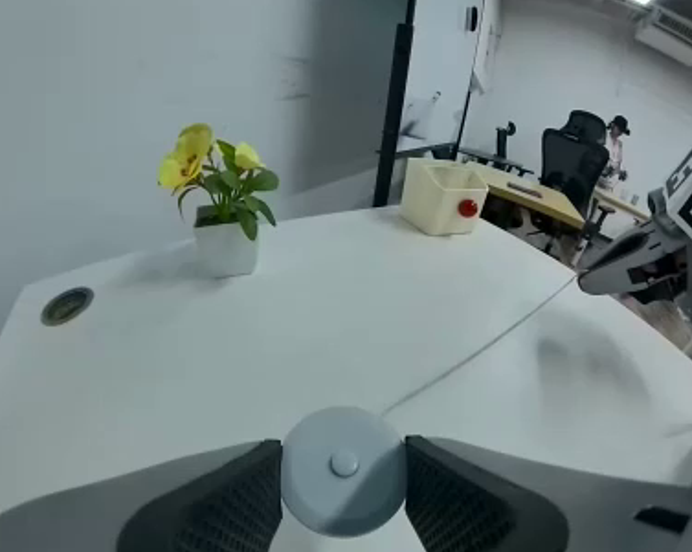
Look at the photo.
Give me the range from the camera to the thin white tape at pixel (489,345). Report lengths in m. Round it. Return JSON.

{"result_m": 0.26}

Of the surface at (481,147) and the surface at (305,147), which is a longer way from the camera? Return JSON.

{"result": "surface at (481,147)"}

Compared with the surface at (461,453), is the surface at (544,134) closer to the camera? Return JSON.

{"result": false}

